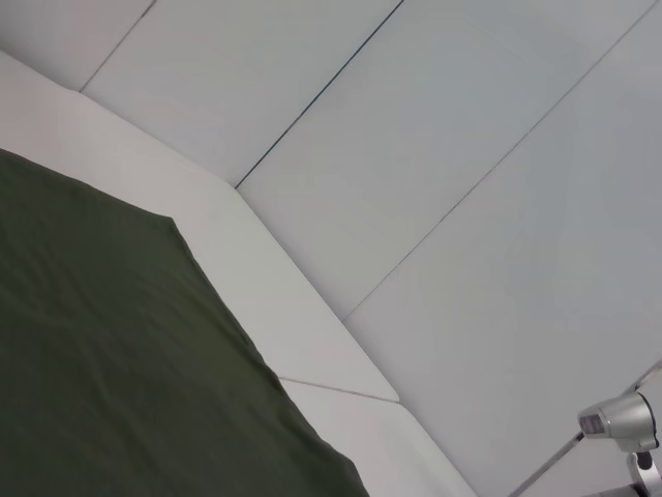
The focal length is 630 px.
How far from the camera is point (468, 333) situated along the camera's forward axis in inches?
38.86

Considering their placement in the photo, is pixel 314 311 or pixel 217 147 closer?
pixel 314 311

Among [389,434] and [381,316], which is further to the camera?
[381,316]

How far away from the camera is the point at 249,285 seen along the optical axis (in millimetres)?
867

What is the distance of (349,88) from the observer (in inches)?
48.01

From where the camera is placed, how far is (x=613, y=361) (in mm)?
875

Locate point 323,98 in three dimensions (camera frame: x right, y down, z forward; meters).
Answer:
(-0.001, -0.303, 1.246)

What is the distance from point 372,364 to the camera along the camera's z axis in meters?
1.034

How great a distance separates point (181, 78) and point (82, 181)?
430mm

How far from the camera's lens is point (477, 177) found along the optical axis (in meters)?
1.043

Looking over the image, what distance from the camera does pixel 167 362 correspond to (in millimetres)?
528

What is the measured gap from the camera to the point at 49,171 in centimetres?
65.0

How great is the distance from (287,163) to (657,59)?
65.6 cm

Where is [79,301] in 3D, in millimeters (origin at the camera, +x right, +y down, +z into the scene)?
(-193, 39, 500)

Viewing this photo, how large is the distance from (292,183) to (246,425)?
745 millimetres

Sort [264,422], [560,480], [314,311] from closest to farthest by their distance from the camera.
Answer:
[264,422], [560,480], [314,311]

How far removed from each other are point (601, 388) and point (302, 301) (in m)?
0.450

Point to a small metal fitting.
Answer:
(621, 420)
